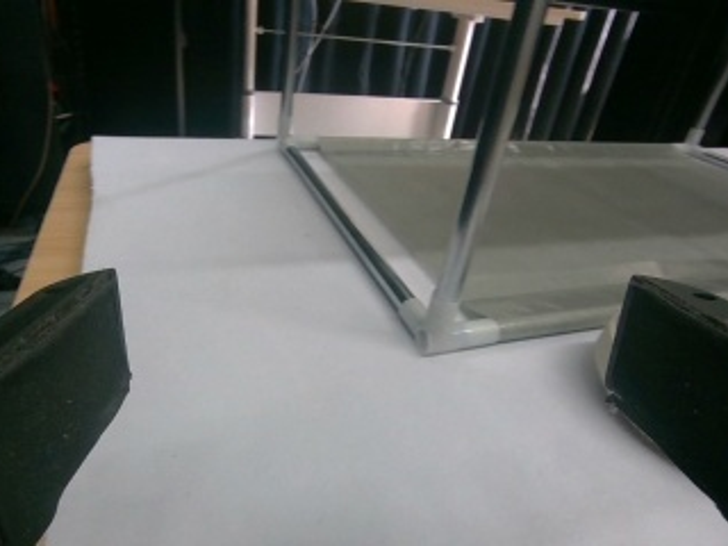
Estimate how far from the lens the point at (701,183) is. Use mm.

484 millimeters or so.

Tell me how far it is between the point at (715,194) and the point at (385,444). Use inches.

It's about 17.3 inches.

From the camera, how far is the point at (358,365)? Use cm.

It's 19.5 centimeters away.

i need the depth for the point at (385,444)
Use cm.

Looks like 16.2 centimeters.

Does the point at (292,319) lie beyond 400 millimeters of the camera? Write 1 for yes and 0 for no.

0

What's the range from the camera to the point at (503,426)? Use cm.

17.9 centimeters.

